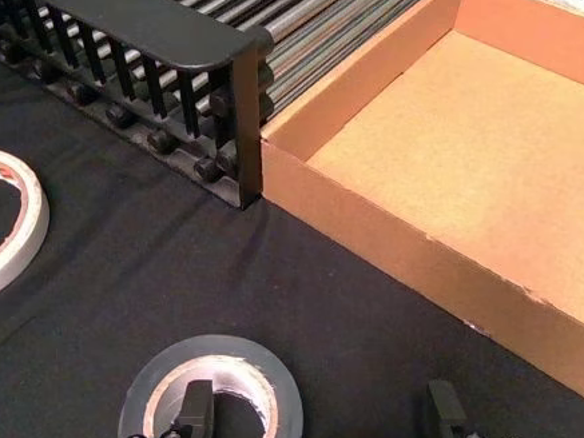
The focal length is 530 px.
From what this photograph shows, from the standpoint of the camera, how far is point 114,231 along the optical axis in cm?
24.5

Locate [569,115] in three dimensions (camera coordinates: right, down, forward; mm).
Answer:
(160, -59, 300)

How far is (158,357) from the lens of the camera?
0.624ft

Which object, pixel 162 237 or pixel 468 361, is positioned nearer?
pixel 468 361

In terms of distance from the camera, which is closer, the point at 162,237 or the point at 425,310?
the point at 425,310

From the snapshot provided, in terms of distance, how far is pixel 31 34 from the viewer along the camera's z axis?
0.31m

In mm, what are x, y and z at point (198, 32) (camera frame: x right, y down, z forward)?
(-34, -67, 193)

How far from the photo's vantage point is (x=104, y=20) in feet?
0.65

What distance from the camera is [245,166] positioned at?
0.765 feet

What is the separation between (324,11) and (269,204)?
93 millimetres

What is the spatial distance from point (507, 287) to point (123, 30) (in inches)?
6.61

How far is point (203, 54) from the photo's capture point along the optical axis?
18.5 cm

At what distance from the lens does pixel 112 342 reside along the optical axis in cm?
21.0

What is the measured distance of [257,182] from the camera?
0.810 feet

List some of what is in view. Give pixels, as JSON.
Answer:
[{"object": "silver tape", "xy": [214, 418]}]

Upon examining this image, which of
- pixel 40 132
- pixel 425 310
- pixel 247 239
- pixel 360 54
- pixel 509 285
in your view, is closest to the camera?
pixel 509 285

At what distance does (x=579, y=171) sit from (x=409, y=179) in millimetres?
91
